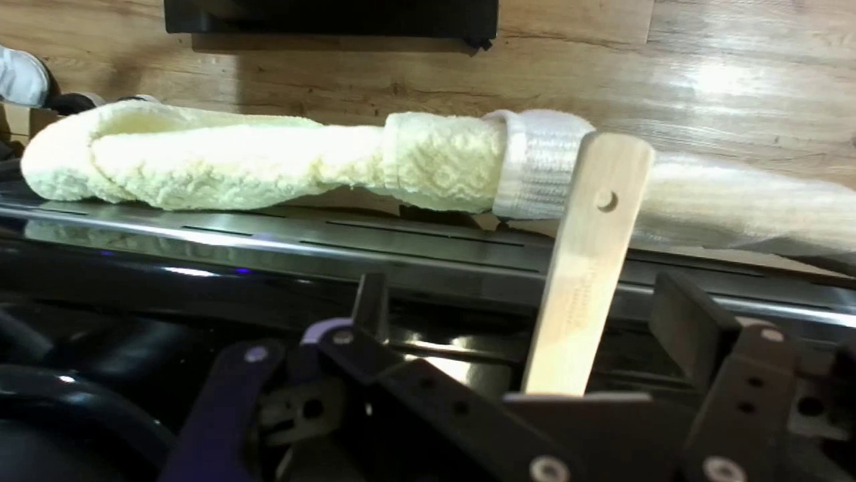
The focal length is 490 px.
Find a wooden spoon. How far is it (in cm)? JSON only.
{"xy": [588, 268], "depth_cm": 18.1}
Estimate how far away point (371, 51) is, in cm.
107.6
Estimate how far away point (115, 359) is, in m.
0.22
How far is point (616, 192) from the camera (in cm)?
17.0
